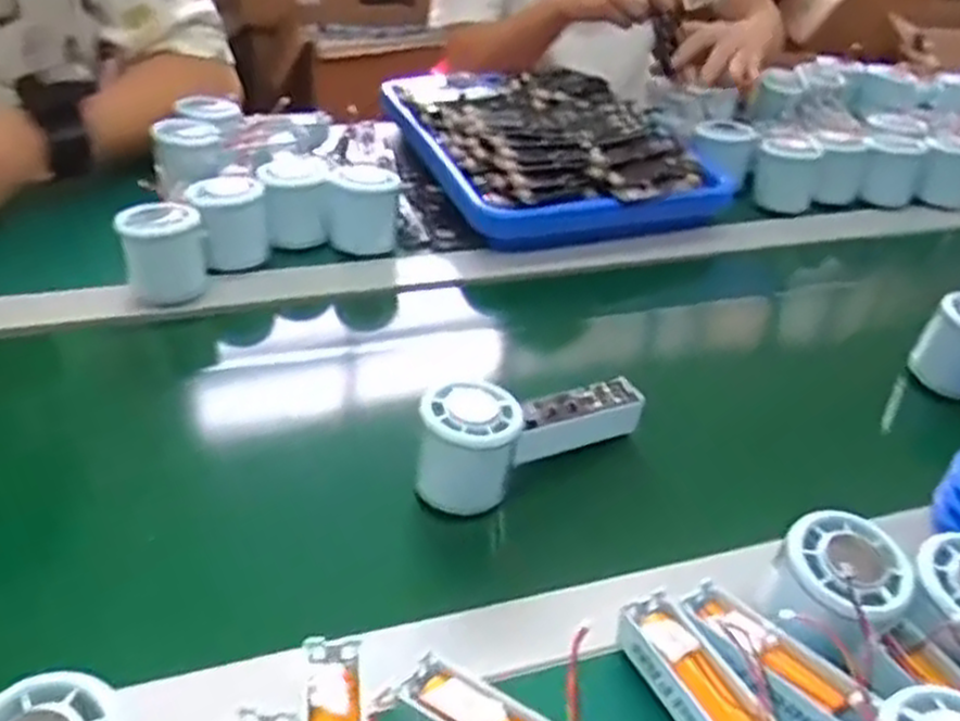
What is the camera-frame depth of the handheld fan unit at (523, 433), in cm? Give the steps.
Opposite edges: (419, 413), (644, 405)
Physical size across the line of sight ≈ 13.6 cm
Apparent size = sqrt((644 - 419)^2 + (413 - 405)^2) = 225 px
Focal length ≈ 830 px
Distance = focal length * physical size / apparent size = 830 * 13.6 / 225 = 50.2 cm
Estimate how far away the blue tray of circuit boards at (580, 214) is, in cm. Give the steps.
Opposite edges: (378, 94), (721, 212)
Physical size across the line of sight ≈ 35.7 cm
Apparent size = sqrt((721 - 378)^2 + (212 - 94)^2) = 363 px
Distance = focal length * physical size / apparent size = 830 * 35.7 / 363 = 81.6 cm
